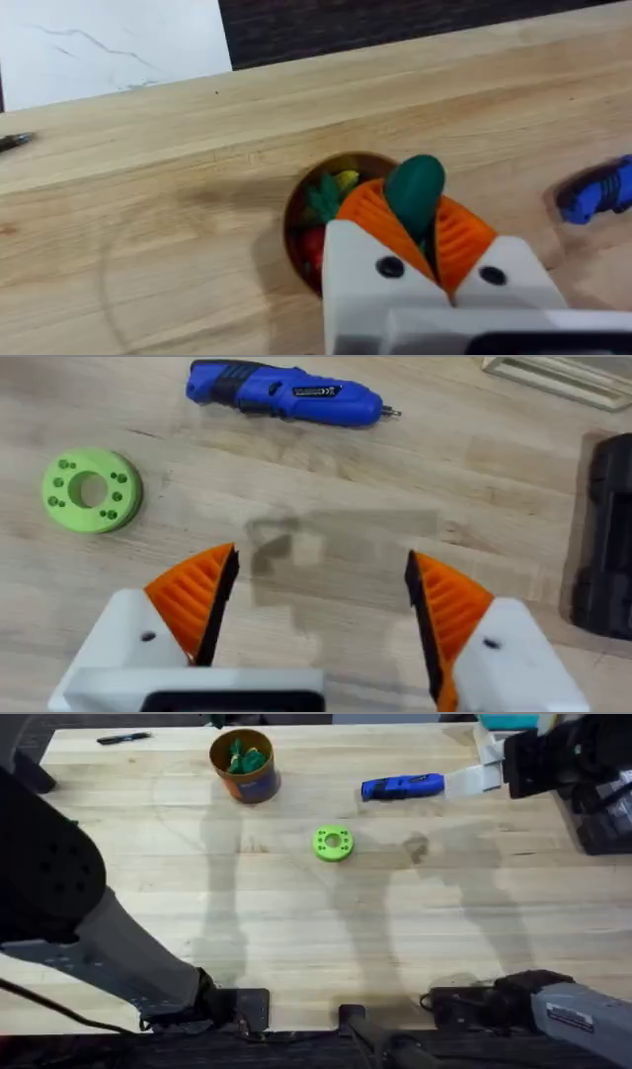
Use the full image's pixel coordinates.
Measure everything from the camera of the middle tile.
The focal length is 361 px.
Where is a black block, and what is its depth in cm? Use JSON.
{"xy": [602, 544], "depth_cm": 41.6}
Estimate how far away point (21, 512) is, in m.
0.378
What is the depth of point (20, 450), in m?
0.379
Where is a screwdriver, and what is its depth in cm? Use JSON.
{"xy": [287, 394], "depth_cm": 37.3}
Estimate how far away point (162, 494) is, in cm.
39.5
